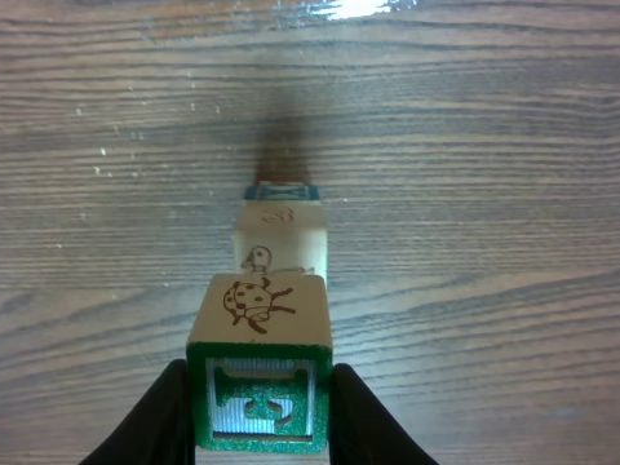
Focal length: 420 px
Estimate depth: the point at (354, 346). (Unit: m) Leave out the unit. 0.25
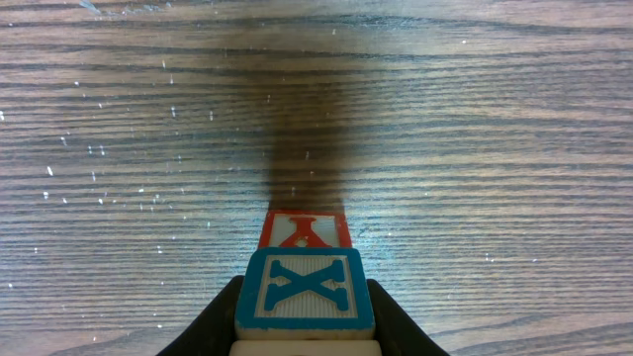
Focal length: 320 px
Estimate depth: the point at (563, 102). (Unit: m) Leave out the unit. 0.11
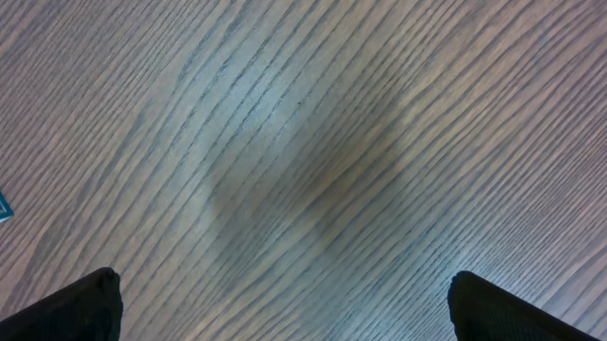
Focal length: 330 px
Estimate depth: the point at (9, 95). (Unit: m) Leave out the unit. 0.21
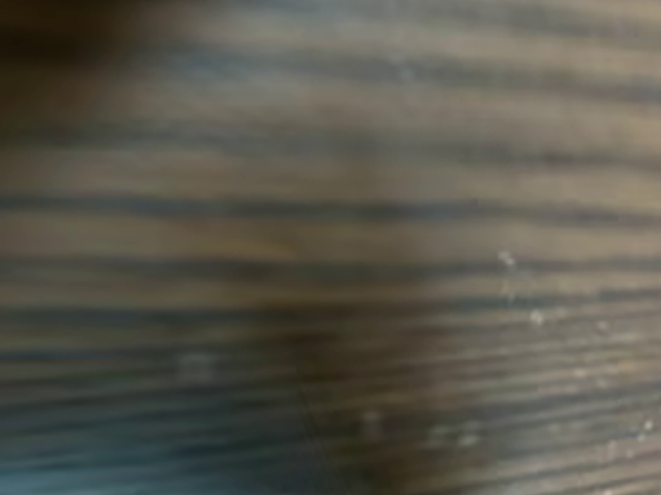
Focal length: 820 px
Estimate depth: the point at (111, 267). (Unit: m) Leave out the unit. 0.07
